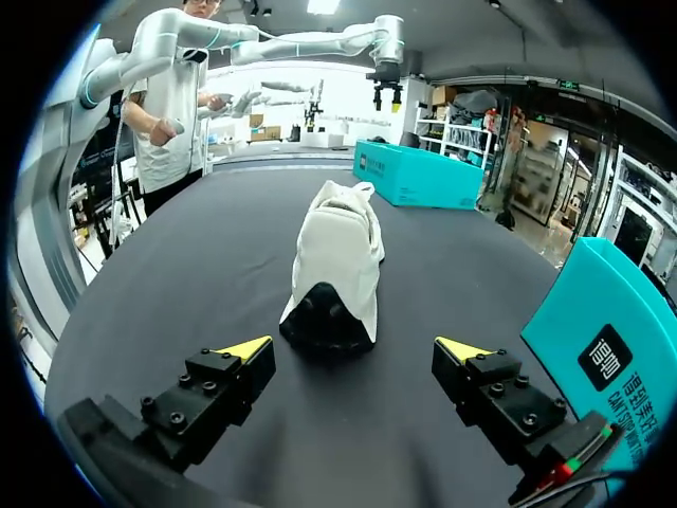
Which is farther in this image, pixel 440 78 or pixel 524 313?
pixel 440 78

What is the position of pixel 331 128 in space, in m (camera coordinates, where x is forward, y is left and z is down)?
(3.588, 0.439, -2.436)

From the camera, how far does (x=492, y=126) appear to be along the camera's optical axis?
7.781ft

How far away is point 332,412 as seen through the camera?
0.139 meters

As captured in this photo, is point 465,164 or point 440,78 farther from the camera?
point 440,78

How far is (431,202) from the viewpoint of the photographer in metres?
0.571

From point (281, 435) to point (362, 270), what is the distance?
0.137 metres

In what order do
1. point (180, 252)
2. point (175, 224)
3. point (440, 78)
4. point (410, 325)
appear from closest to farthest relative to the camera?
point (410, 325), point (180, 252), point (175, 224), point (440, 78)

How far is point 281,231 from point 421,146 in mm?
5106

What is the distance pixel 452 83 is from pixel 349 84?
87.86 inches

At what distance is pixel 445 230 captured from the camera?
453 mm

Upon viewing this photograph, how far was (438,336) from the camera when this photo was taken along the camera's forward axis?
0.697 feet

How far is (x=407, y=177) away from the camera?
20.10 inches

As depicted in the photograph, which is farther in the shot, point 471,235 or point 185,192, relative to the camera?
point 185,192

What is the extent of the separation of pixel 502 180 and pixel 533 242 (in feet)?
3.646

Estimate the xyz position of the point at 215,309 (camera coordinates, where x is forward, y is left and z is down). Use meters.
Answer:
(0.205, 0.154, 0.054)

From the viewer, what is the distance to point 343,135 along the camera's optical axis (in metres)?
2.098

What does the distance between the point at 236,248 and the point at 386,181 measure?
1.369 feet

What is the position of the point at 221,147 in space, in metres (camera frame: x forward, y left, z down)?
(3.387, 2.632, -2.217)

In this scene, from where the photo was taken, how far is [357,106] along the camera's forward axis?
3.860 meters

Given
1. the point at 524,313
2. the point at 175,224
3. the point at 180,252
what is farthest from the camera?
the point at 175,224

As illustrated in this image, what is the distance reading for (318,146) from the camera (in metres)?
1.903

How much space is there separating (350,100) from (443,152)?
2.206m
